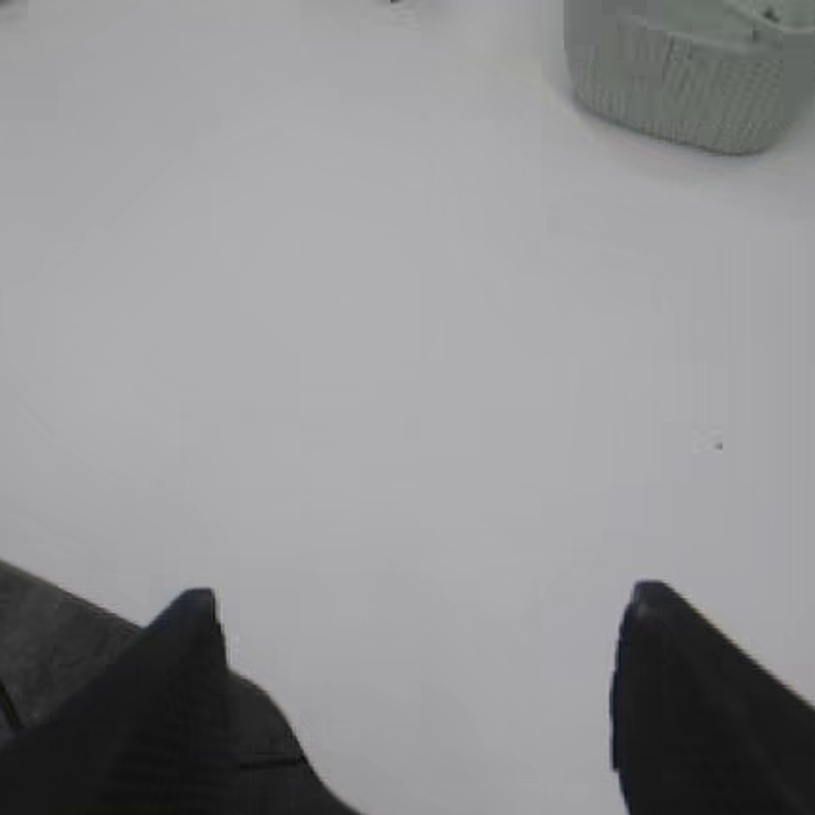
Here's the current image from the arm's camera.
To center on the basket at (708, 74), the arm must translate right.
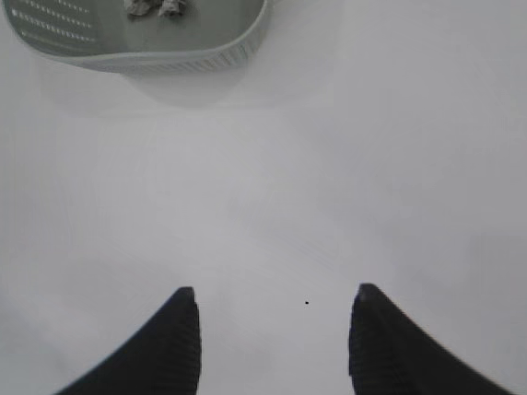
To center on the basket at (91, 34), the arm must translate left.
